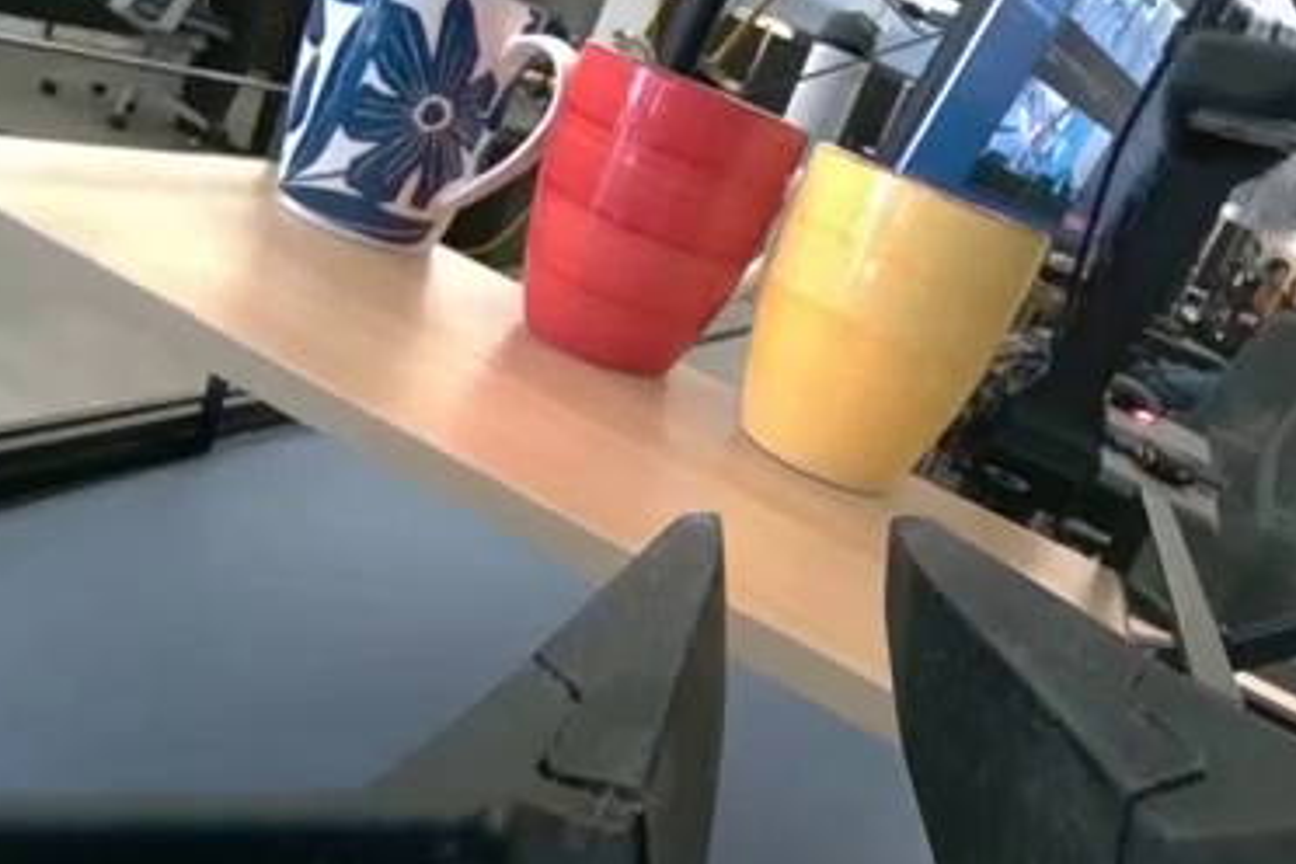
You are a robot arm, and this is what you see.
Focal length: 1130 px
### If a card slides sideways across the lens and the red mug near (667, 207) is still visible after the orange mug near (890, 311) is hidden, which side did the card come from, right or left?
Right.

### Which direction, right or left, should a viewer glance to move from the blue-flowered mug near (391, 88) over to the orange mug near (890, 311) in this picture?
Right.

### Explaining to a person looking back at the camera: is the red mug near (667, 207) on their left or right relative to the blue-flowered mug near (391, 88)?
Left.

